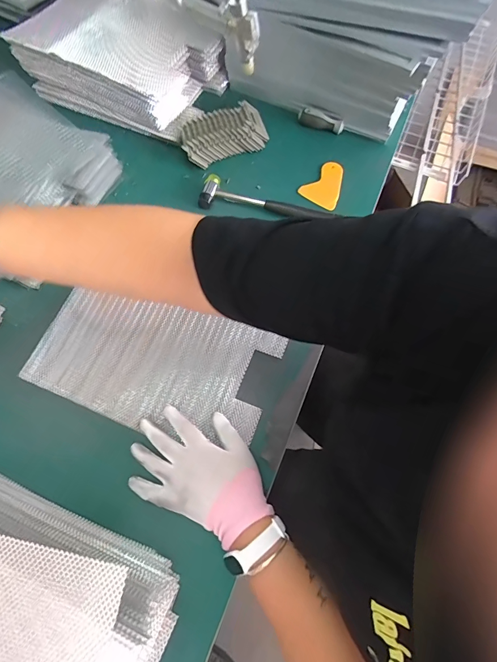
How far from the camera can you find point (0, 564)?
11.51 inches

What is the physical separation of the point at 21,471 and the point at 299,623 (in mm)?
365

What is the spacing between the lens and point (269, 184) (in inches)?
24.47

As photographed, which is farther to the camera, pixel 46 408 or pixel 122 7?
pixel 122 7

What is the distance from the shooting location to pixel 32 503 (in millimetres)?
413

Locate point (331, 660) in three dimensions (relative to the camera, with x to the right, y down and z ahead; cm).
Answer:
(7.6, 30.4, 34.1)

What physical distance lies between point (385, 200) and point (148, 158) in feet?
2.845

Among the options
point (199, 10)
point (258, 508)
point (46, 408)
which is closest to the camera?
point (199, 10)

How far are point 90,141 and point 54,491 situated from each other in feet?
1.718

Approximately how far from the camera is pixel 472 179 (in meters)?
1.047

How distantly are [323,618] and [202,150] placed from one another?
67.0 centimetres

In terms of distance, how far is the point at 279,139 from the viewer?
656 mm

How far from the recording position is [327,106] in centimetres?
63.9

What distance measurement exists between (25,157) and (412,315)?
0.614 metres

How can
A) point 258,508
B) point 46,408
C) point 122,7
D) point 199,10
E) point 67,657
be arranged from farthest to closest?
point 122,7 → point 46,408 → point 258,508 → point 67,657 → point 199,10

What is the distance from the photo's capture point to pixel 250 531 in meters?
0.387

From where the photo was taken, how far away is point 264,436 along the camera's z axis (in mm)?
472

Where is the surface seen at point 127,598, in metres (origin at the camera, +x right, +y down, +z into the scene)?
(-0.107, 0.235, 0.317)

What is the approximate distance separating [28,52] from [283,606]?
3.047 feet

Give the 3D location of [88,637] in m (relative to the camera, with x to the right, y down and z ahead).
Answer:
(-0.124, 0.236, 0.278)

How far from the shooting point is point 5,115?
54.1 centimetres

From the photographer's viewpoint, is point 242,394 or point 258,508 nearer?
point 258,508

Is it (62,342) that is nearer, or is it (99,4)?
(62,342)
